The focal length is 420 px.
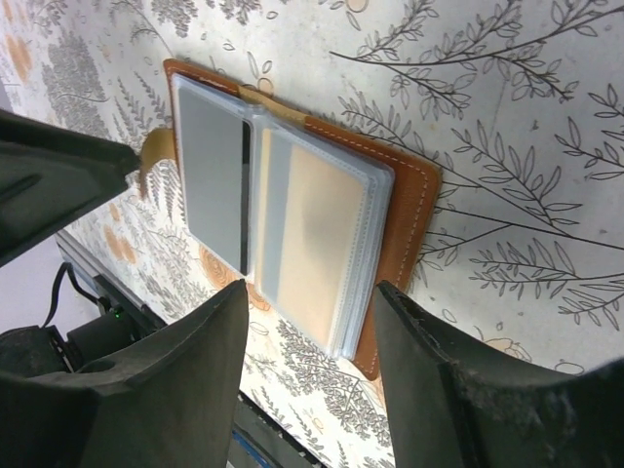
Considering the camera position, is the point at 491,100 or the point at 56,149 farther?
the point at 56,149

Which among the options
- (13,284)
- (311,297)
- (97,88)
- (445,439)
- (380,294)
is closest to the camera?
(445,439)

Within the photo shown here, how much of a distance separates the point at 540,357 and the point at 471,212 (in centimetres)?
5.1

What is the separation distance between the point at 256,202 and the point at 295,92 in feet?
0.170

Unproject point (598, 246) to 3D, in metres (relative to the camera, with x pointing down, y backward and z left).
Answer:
(0.003, -0.107, -0.074)

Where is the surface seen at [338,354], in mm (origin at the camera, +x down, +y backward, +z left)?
(54, -189, -12)

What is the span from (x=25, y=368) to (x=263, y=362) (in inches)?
10.25

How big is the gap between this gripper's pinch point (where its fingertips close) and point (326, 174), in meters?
0.042

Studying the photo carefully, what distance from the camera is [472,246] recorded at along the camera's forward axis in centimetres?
13.4

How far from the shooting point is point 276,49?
164 mm

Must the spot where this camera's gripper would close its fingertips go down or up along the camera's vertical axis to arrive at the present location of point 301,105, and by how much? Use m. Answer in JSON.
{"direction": "up", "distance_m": 0.070}

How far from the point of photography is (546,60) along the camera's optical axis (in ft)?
0.330

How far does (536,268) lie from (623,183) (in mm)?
33

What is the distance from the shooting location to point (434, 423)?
0.247 ft

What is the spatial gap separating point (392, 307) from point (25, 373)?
408 millimetres

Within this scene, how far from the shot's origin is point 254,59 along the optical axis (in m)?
0.175

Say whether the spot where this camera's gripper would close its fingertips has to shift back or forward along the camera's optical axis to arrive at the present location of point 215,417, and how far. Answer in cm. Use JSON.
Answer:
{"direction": "back", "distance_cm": 4.9}

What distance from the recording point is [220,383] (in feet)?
0.347

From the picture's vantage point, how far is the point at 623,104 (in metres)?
0.093

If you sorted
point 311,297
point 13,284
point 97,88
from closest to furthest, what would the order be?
point 311,297, point 97,88, point 13,284

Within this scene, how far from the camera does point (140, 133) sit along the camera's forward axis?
283 millimetres

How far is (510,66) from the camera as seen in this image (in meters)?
0.107

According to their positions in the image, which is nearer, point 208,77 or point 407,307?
point 407,307

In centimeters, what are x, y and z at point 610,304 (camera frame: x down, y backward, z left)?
(1.9, -11.0, -7.9)

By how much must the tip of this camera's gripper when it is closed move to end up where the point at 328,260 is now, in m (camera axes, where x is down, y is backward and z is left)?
(-0.009, -0.019, -0.007)

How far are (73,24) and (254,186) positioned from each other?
0.223 meters

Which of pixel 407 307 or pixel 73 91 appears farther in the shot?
pixel 73 91
